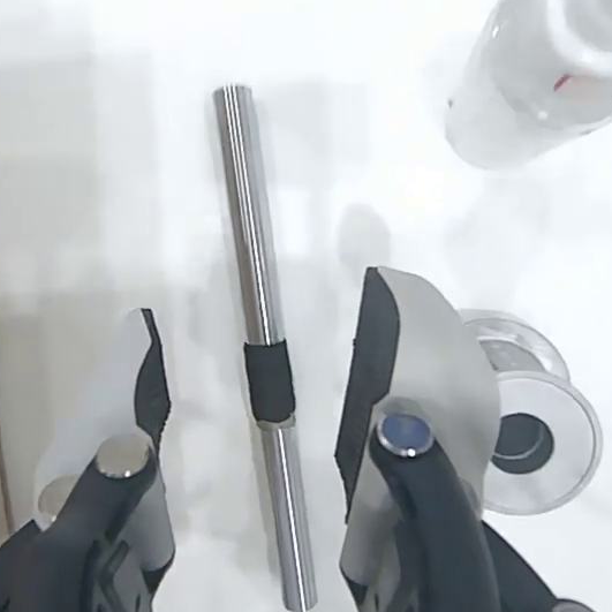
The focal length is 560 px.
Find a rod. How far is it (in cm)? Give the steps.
Position in the image: (244, 199)
Opposite edges: (233, 84), (299, 611)
Size in pixels = sqrt((299 - 233)^2 + (611 - 84)^2) = 531 px
Real size: about 22.3 cm
Distance = focal length * real size / size in pixels = 560 * 22.3 / 531 = 23.5 cm
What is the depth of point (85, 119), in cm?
24.6
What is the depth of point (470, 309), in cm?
22.3
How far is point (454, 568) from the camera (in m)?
0.067
